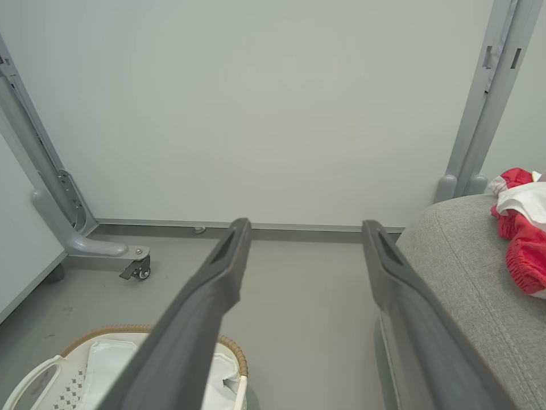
<question>What distance separates pixel (538, 356) from the camera?
(a) 36.0 cm (b) 9.8 cm (c) 18.8 cm (d) 68.9 cm</question>
<answer>(c)</answer>
<question>How long would a straight line from pixel (89, 307) to pixel (188, 108) be?
(a) 52.2 cm (b) 87.2 cm</question>
<answer>(a)</answer>
<question>Along the viewing direction, how far away is pixel (89, 307)?
(a) 18.5 cm (b) 68.5 cm (c) 28.6 cm (d) 44.3 cm</question>
<answer>(b)</answer>
<question>how much further back is pixel (279, 232) compared to pixel (58, 68)
(a) 16.7 cm (b) 24.7 cm</question>
<answer>(b)</answer>
<question>Under 94 cm from the camera, pixel (188, 108)?
(a) No (b) Yes</question>
<answer>(b)</answer>
<question>how far apart pixel (70, 106) and pixel (538, 356)
(a) 87.5 cm (b) 169.0 cm</question>
<answer>(a)</answer>
<question>Check: pixel (70, 106) nearer than 30 cm to camera?
(a) Yes (b) No</question>
<answer>(b)</answer>
<question>Depth of pixel (388, 163) from the viewer?
(a) 117.0 cm (b) 61.6 cm (c) 222.1 cm (d) 32.4 cm</question>
<answer>(b)</answer>
